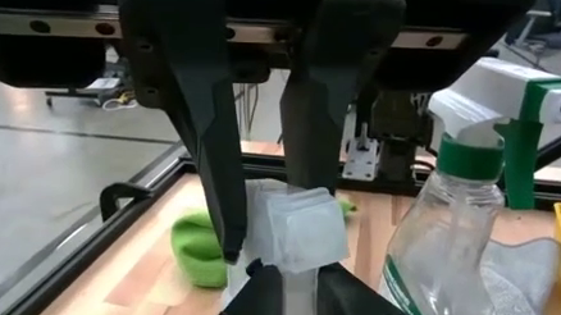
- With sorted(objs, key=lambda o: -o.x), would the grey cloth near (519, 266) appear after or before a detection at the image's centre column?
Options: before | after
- before
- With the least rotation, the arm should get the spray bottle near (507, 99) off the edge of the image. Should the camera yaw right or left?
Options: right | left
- left
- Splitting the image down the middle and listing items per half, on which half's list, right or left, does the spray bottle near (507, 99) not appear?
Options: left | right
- left
